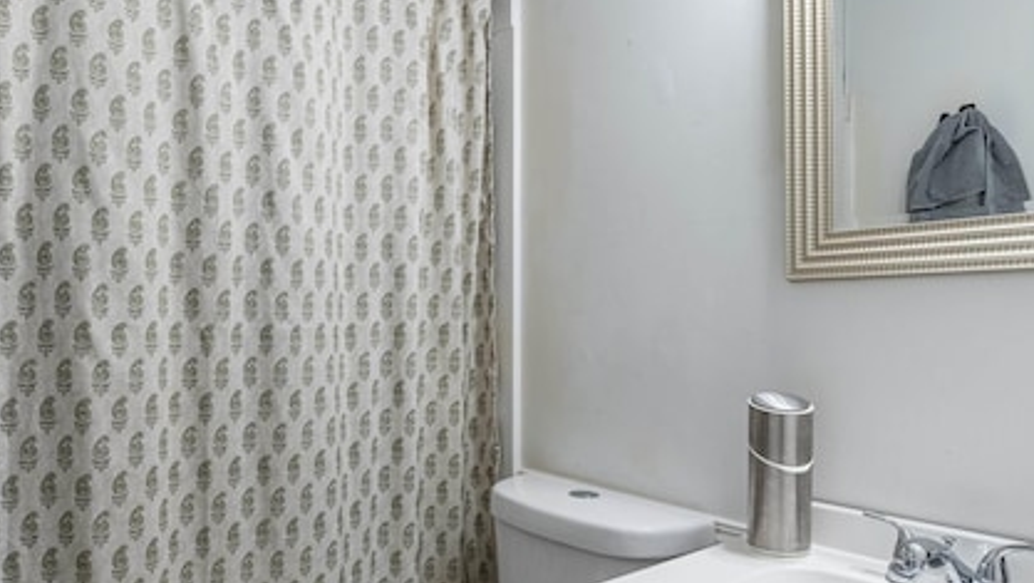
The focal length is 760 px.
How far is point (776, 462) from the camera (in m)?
1.094
